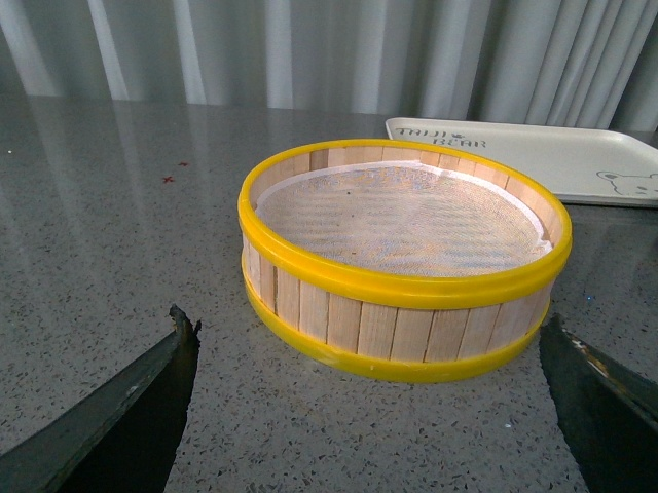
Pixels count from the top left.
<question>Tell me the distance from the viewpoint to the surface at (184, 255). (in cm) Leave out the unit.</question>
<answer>32.1</answer>
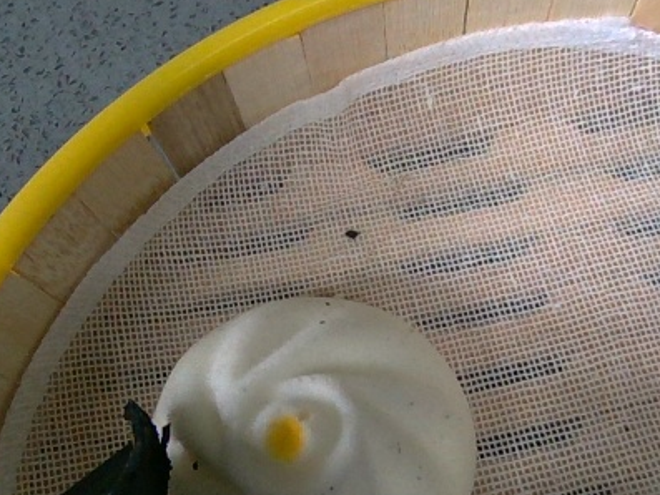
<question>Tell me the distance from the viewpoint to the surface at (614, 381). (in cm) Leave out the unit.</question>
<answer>12.8</answer>
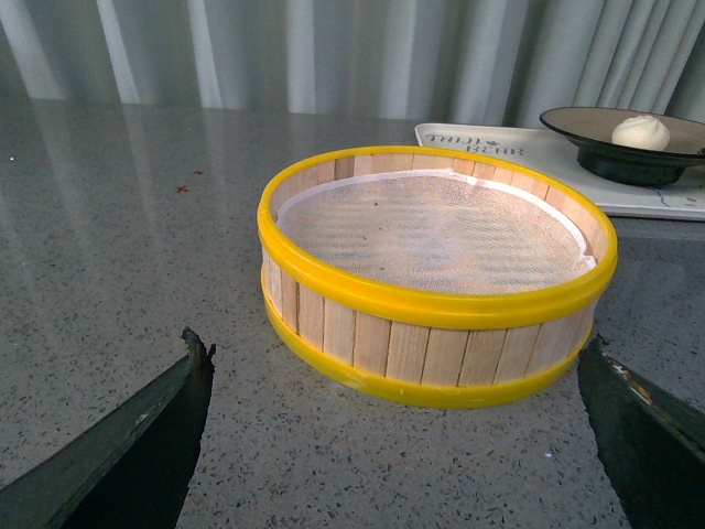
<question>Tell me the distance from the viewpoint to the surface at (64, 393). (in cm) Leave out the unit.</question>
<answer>22.0</answer>
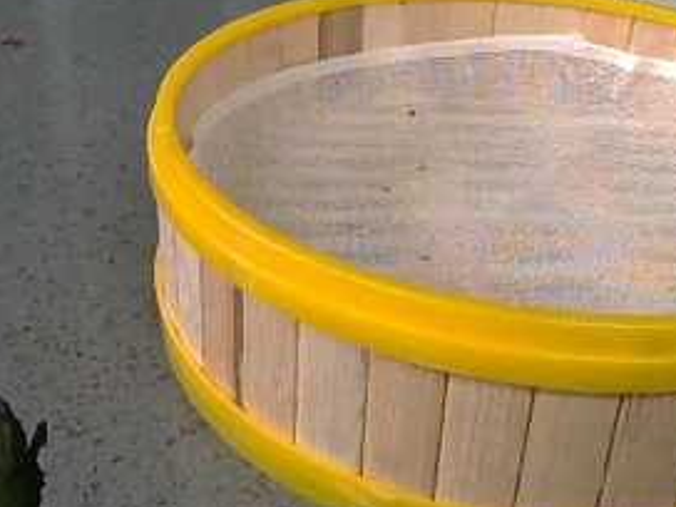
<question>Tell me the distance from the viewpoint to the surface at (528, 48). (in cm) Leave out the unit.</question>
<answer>38.0</answer>
